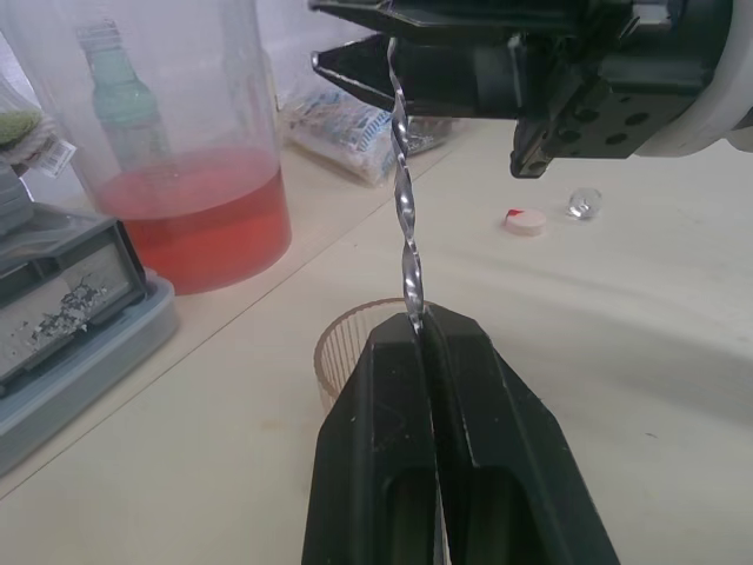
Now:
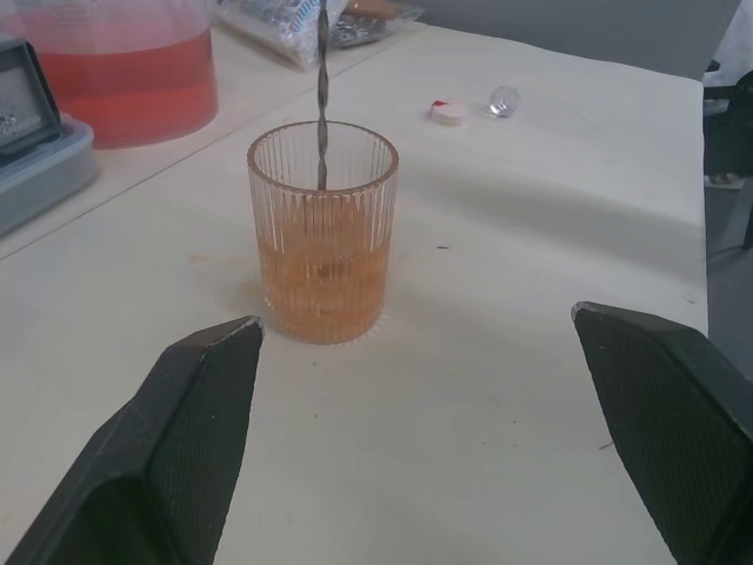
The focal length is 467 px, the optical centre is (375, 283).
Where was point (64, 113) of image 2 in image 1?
[149, 270]
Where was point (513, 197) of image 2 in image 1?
[609, 324]
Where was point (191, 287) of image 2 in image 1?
[264, 464]
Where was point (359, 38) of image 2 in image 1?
[425, 144]
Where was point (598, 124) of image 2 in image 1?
[697, 217]
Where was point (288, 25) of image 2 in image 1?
[356, 145]
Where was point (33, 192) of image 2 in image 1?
[119, 359]
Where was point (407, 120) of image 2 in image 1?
[481, 234]
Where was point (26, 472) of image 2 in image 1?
out of view
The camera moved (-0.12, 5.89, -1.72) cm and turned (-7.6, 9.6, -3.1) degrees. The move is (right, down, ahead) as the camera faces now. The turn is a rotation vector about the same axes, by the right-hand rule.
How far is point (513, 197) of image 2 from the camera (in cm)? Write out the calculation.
Match in image 1: (609, 324)
Lens distortion: small
Corrected for the turn = (609, 324) rotated by (7.6, -9.6, 3.1) degrees = (516, 271)
Disparity in y = 271 - 197 = 74 px
Pixels from centre = 271 - 283 = -12 px
Depth = (focal length * move down - pixels from centre * move ahead) / disparity = (467 * 5.89 - (-12) * (-1.72)) / 74 = (2750.63 - 20.64) / 74 = 2729.99 / 74 = 36.9 cm
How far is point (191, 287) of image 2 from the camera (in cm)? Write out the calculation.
Match in image 1: (264, 464)
Lens distortion: small
Corrected for the turn = (264, 464) rotated by (7.6, -9.6, 3.1) degrees = (175, 395)
Disparity in y = 395 - 287 = 108 px
Pixels from centre = 395 - 283 = 112 px
Depth = (focal length * move down - pixels from centre * move ahead) / disparity = (467 * 5.89 - 112 * (-1.72)) / 108 = (2750.63 - (-192.64)) / 108 = 2943.27 / 108 = 27.3 cm
